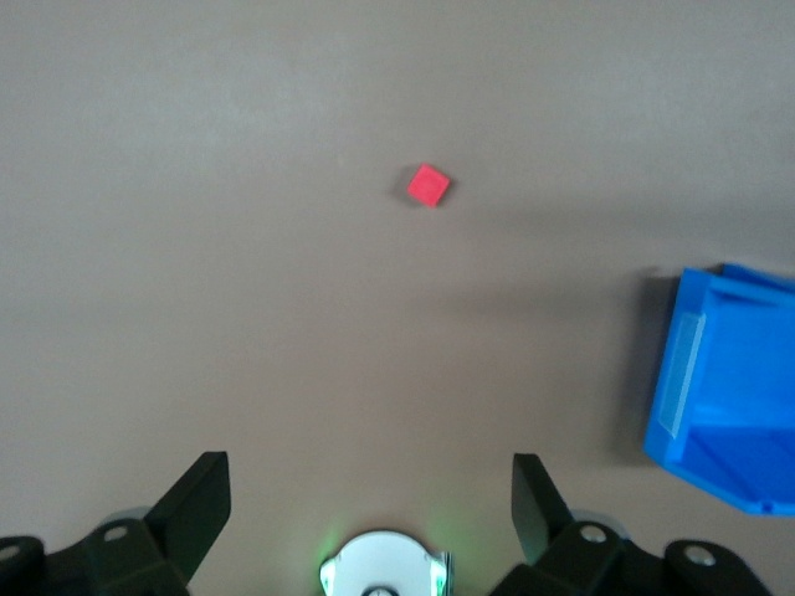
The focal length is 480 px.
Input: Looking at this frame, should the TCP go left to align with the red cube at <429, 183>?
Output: No.
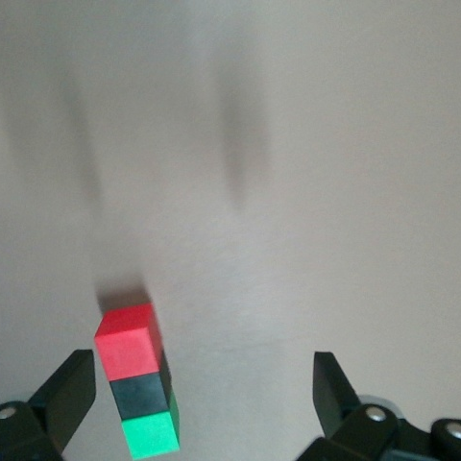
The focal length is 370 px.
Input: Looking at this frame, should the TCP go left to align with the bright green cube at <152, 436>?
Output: Yes.
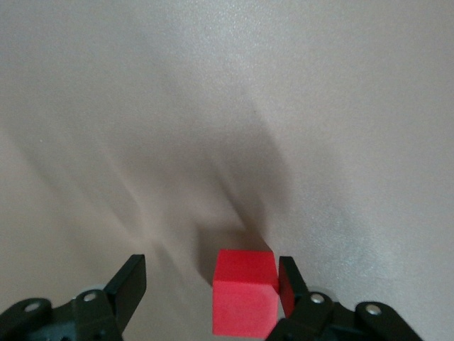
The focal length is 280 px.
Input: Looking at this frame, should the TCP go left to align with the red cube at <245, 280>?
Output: No.
